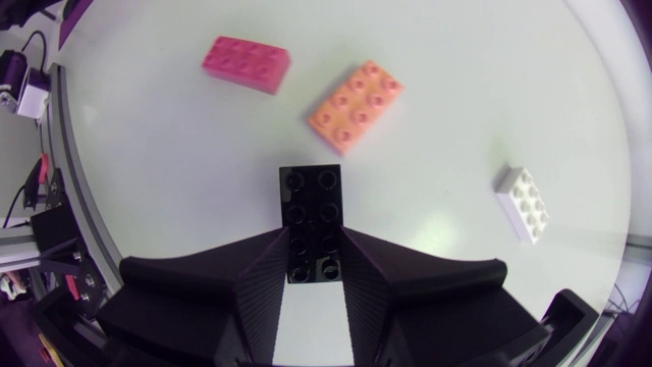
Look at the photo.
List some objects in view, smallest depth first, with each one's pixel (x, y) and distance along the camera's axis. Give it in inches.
orange toy brick: [343, 118]; 5.6 in
pink toy brick: [262, 67]; 5.7 in

